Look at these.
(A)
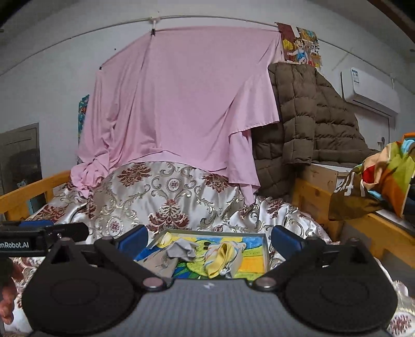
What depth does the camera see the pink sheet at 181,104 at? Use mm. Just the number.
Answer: 1082
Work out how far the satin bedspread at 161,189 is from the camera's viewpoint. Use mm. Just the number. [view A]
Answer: 749
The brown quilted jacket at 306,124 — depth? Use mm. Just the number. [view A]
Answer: 637
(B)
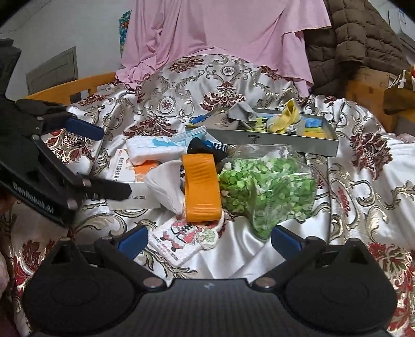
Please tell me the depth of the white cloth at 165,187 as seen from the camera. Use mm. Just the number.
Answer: 218
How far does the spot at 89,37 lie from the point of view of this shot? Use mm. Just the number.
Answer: 967
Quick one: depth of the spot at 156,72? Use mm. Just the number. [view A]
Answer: 1043
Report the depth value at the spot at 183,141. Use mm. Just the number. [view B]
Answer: 326
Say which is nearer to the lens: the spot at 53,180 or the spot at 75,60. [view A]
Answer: spot at 53,180
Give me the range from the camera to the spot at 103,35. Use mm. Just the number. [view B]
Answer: 968
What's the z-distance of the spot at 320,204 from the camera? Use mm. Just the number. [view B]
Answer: 226
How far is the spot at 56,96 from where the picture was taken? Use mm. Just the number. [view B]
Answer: 475
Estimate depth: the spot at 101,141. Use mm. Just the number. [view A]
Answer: 1093
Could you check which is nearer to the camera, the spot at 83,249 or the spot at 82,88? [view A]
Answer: spot at 83,249
